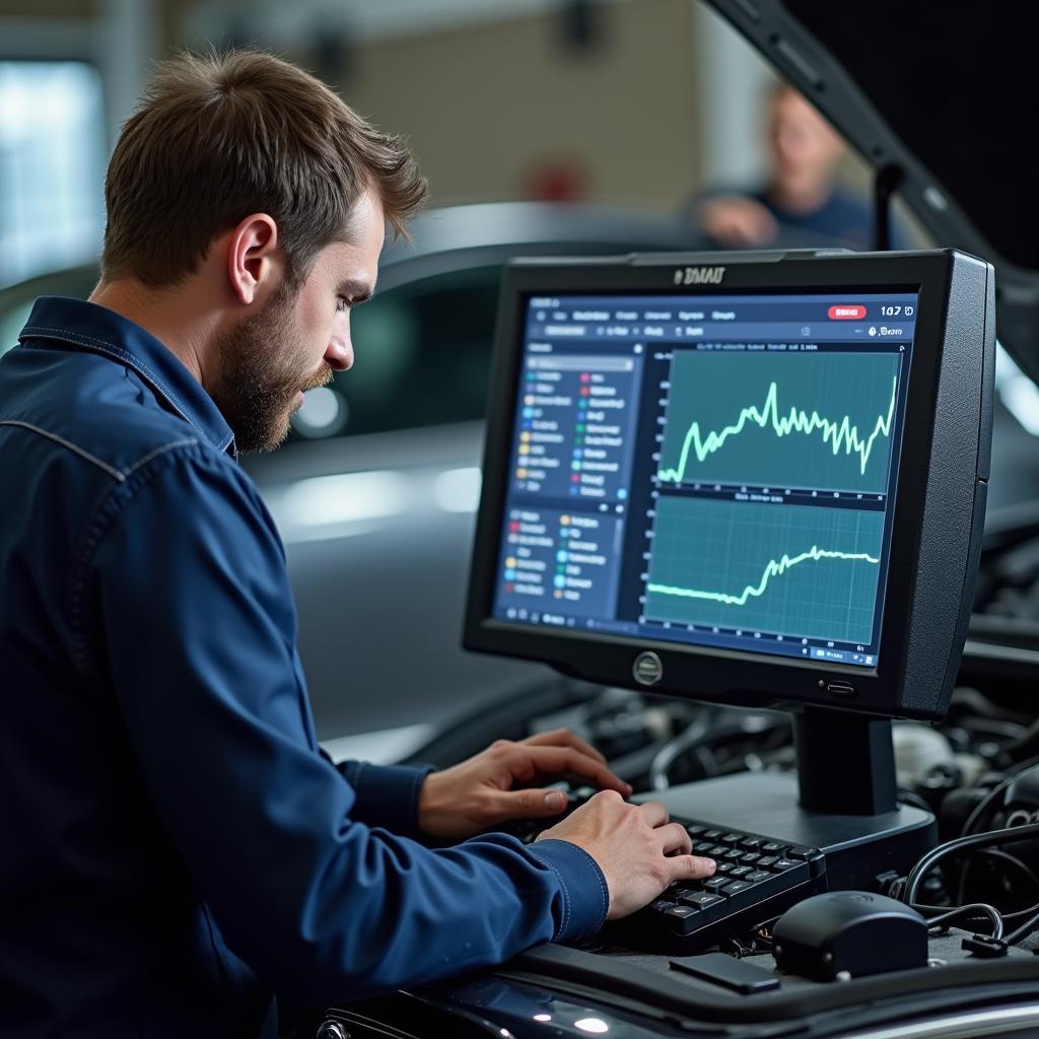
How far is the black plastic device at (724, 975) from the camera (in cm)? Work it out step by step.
Edge pixels: (682, 957), (776, 989)
Real size: about 6.3 cm
Size in pixels = sqrt((776 - 682)^2 + (989 - 957)^2) = 99 px
Focal length: about 2580 px
Depth = focal length * real size / size in pixels = 2580 * 6.3 / 99 = 164.2 cm
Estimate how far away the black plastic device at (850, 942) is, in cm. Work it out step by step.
Edge pixels: (772, 942), (926, 925)
Real size: about 9.8 cm
Size in pixels = sqrt((926 - 772)^2 + (942 - 925)^2) = 155 px
Depth = focal length * real size / size in pixels = 2580 * 9.8 / 155 = 163.1 cm
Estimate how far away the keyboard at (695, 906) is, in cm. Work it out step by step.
Edge pixels: (594, 943), (824, 862)
Real size: about 16.9 cm
Size in pixels = sqrt((824 - 594)^2 + (943 - 862)^2) = 244 px
Depth = focal length * real size / size in pixels = 2580 * 16.9 / 244 = 178.7 cm
